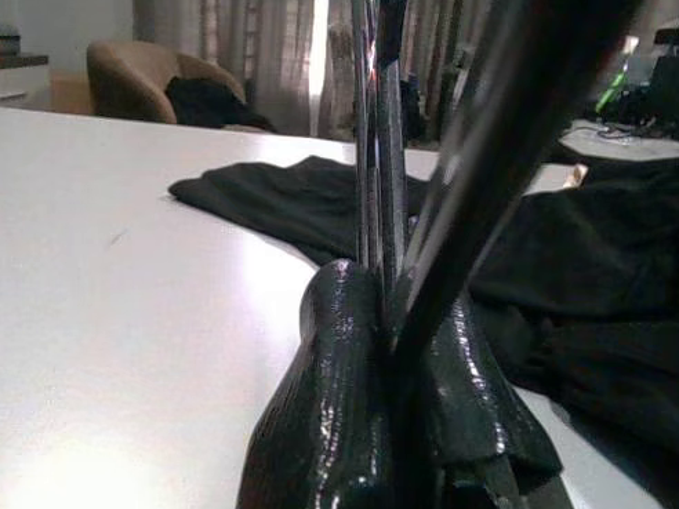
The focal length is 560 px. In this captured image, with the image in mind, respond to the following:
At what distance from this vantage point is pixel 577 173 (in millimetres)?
652

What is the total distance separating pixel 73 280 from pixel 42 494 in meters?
0.163

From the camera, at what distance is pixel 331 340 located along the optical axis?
71 mm

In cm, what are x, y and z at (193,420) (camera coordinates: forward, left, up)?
(22.8, 5.9, -6.8)

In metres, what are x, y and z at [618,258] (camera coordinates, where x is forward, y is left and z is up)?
(0.358, -0.179, -0.003)

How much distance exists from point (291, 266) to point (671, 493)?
9.55 inches

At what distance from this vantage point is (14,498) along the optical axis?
7.22 inches

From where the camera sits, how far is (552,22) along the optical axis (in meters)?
0.067

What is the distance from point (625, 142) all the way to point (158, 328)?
1.084 metres

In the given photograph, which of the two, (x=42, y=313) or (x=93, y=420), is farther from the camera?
(x=42, y=313)

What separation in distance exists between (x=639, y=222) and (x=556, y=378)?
6.66 inches

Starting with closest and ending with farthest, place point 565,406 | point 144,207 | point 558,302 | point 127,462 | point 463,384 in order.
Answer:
1. point 463,384
2. point 127,462
3. point 565,406
4. point 558,302
5. point 144,207

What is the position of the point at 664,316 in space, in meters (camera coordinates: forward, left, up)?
(0.305, -0.177, -0.034)

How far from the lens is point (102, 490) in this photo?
19.0cm

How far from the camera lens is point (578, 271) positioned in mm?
360

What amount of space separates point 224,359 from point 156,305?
0.064 metres

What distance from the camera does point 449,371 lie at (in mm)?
65

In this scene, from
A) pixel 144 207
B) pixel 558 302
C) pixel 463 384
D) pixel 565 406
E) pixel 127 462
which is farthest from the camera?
pixel 144 207

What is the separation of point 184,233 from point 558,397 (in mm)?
273

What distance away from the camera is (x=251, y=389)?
0.250 metres

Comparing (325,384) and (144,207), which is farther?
(144,207)

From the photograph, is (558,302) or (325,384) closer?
(325,384)

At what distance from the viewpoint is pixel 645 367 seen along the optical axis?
24.4 cm
